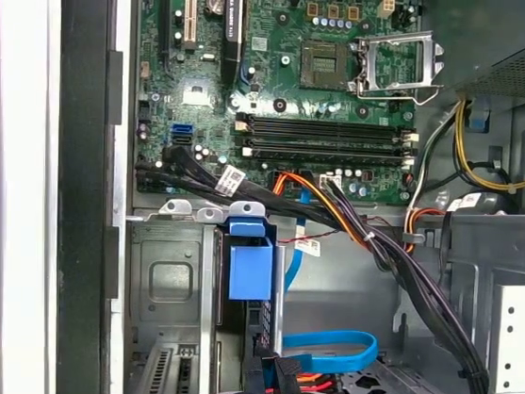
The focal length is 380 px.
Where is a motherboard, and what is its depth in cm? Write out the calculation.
Pixel: (248, 84)
Edges: (138, 94), (413, 102)
Apparent span = sqrt((413 - 138)^2 + (102 - 94)^2) = 275 px
Actual span: about 24.3 cm
Distance = focal length * actual span / apparent span = 380 * 24.3 / 275 = 33.6 cm
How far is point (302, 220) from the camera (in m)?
0.289
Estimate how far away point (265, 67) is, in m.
0.323
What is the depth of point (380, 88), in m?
0.334
